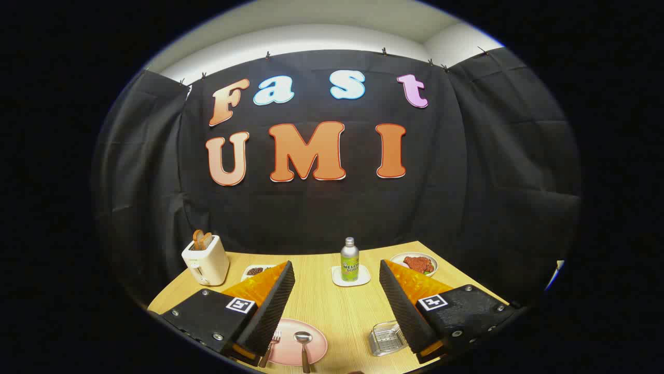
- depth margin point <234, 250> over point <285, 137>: 14 centimetres
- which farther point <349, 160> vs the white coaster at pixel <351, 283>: point <349, 160>
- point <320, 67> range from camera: 63 centimetres
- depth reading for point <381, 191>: 80 centimetres
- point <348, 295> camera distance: 45 centimetres
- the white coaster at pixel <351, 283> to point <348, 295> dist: 6 centimetres
